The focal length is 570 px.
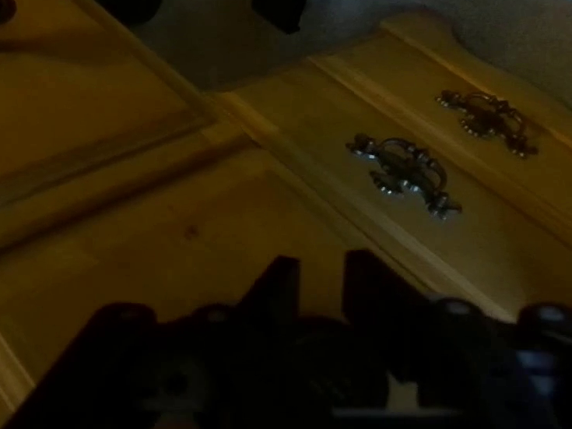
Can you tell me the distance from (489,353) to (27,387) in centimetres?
11.5

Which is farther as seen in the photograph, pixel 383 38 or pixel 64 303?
pixel 383 38

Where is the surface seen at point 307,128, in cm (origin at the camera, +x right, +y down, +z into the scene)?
(1.7, -7.4, 49.0)

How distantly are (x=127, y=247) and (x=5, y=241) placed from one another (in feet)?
0.127

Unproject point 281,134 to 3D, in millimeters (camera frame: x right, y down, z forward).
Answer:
(-5, -66, 473)

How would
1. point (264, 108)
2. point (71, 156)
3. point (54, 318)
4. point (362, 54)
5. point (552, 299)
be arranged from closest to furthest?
point (54, 318) < point (71, 156) < point (552, 299) < point (264, 108) < point (362, 54)

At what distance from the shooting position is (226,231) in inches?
7.95

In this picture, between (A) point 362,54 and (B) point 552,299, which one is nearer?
(B) point 552,299

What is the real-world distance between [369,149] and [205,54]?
24.29 inches

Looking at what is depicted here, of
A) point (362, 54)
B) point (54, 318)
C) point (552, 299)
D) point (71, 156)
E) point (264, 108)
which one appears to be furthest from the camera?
point (362, 54)

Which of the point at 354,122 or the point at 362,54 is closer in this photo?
the point at 354,122

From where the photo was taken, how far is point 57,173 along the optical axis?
18.9 centimetres

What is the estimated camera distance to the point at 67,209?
0.608 feet

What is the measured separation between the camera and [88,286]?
17.4 cm

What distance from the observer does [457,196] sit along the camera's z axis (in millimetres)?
471

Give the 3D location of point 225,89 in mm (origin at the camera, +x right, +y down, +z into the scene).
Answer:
(-55, -112, 509)

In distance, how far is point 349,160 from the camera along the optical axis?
0.468 metres

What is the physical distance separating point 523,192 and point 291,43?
1.602ft

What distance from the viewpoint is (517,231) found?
0.461m

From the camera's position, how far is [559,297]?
42.2 centimetres

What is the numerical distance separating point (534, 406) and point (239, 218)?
0.130 m

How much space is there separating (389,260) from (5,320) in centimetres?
29.2

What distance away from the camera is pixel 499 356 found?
106 mm
